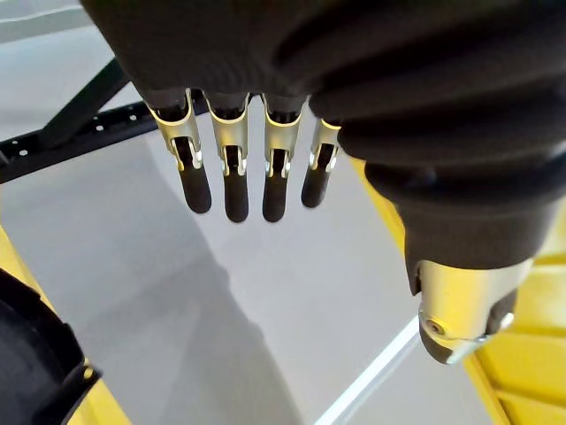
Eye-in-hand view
Tell me if the point at <39, 130> is beyond 0.84 m from the camera.
(A) No (B) Yes
(A)
Tell me the distance from the camera to the point at <540, 126>.
(A) 0.218 m (B) 0.045 m (C) 0.100 m
(B)
The point at <150, 57> to the point at <8, 166>, how far?
(A) 0.446 m (B) 0.791 m (C) 0.142 m (D) 0.252 m
(A)
distance the point at <239, 95> and the point at <540, 126>
(A) 0.142 m (B) 0.085 m
(B)
Which one is farther, camera-wise: the point at <432, 210> or the point at <75, 151>?
(A) the point at <75, 151> (B) the point at <432, 210>
(A)
